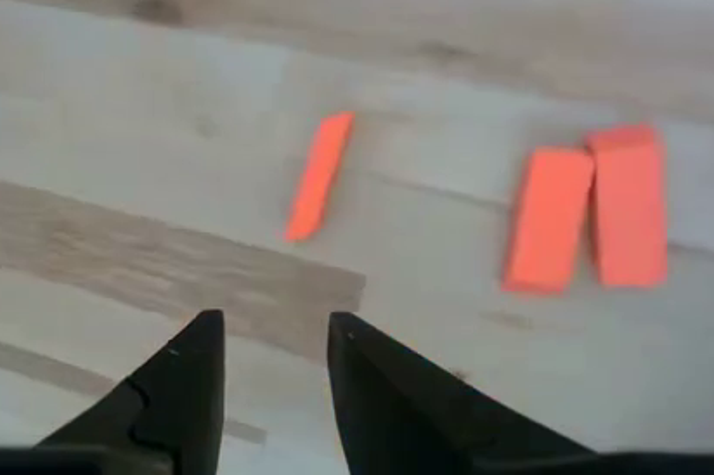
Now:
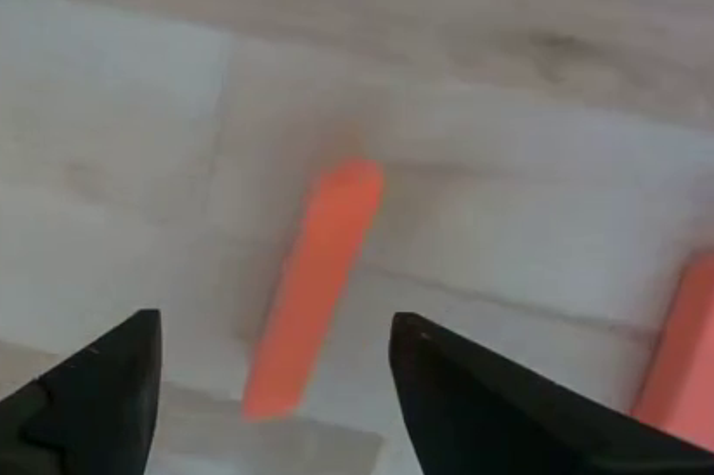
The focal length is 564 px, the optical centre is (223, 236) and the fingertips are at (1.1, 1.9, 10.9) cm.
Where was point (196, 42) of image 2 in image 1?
[267, 52]
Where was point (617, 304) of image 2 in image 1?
[486, 188]
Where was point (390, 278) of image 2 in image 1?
[363, 175]
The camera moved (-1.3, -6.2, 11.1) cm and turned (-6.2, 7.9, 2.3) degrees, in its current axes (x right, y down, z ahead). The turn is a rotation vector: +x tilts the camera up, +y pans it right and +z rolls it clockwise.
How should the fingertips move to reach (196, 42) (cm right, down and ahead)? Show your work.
In image 1: (267, 52)
Lens distortion: small
Without the rotation = (267, 52) rotated by (6.2, -7.9, -2.3) degrees = (180, -18)
Disparity in y = -18 - 42 = -60 px
Pixels from centre = -18 - 236 = -254 px
Depth = (focal length × move down - pixels from centre × move ahead) / disparity = (564 × (-6.2) - (-254) × 11.1) / (-60) = (-3496.8 - (-2819.4)) / (-60) = -677.4 / (-60) = 11.3 cm
Right of the camera = (x - centre x) × depth / focal length = (196 - 223) × 11.3 / 564 = -0.5 cm
Down from the camera = (y - centre y) × depth / focal length = (42 - 236) × 11.3 / 564 = -3.9 cm
Offset = (right, down, depth) - fingertips = (-0.5, -3.9, 11.3) - (1.1, 1.9, 10.9) = (-1.6, -5.8, 0.4) cm
Is that point where the fingertips would close? no
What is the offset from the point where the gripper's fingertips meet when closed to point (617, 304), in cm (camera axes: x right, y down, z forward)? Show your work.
In image 1: (486, 188)
Lens distortion: small
Without the rotation = (486, 188) rotated by (6.2, -7.9, -2.3) degrees = (397, 121)
Disparity in x = 397 - 617 = -220 px
Pixels from centre = 397 - 223 = 174 px
Depth = (focal length × move right - pixels from centre × move ahead) / disparity = (564 × (-1.3) - 174 × 11.1) / (-220) = (-733.2 - 1931.4) / (-220) = -2664.6 / (-220) = 12.1 cm
Right of the camera ≈ 8.6 cm
Down from the camera ≈ 1.5 cm
Offset = (right, down, depth) - fingertips = (8.6, 1.5, 12.1) - (1.1, 1.9, 10.9) = (7.5, -0.4, 1.2) cm
Is that point where the fingertips would close? no
